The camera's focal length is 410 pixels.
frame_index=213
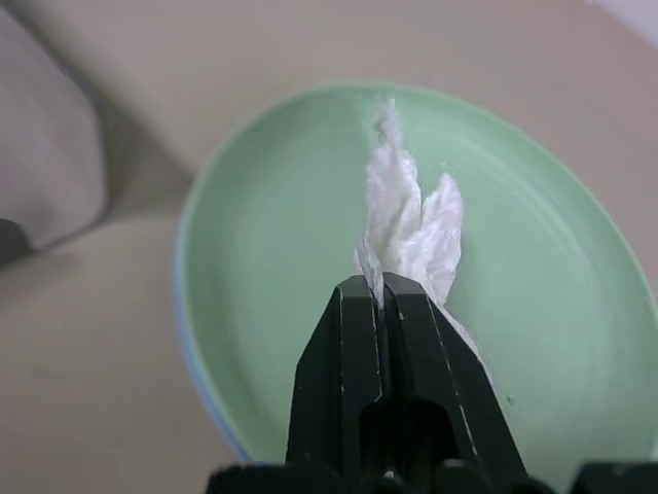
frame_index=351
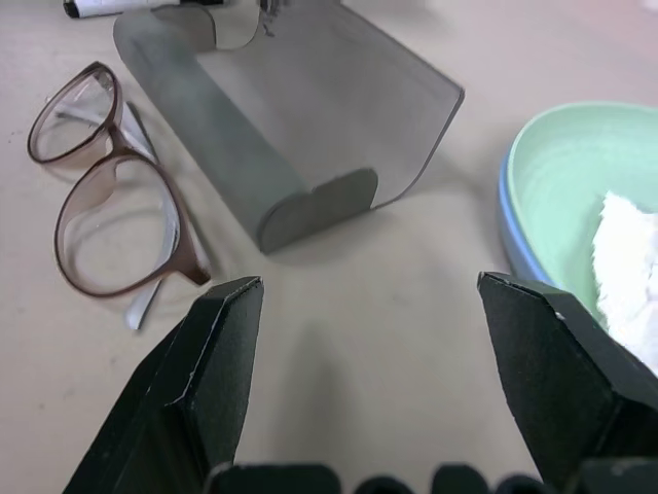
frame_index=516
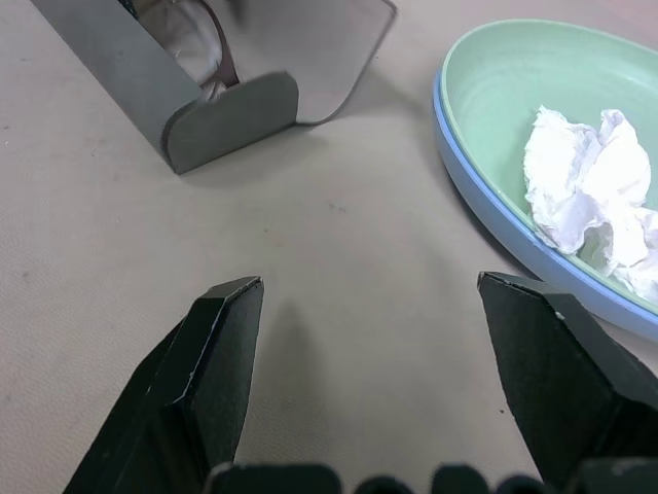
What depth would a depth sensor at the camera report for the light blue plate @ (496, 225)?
5.8 inches

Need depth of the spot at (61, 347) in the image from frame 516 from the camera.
4.2 inches

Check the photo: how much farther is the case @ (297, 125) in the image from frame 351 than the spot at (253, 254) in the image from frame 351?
2.0 inches

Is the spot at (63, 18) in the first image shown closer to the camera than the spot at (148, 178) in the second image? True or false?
false

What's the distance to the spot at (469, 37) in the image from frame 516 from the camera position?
7.6 inches

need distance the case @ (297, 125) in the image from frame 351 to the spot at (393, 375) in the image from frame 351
5.3 inches

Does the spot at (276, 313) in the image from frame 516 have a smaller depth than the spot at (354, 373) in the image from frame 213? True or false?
false

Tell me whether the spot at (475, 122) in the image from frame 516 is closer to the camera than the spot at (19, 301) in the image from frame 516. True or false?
false

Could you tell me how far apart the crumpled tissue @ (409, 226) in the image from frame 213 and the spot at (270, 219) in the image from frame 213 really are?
2.7 inches

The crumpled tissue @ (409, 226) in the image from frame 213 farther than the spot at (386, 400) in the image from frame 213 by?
2.1 inches

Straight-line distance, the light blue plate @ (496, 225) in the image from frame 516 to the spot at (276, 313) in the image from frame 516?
3.4 inches

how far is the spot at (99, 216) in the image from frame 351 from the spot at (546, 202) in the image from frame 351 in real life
8.0 inches

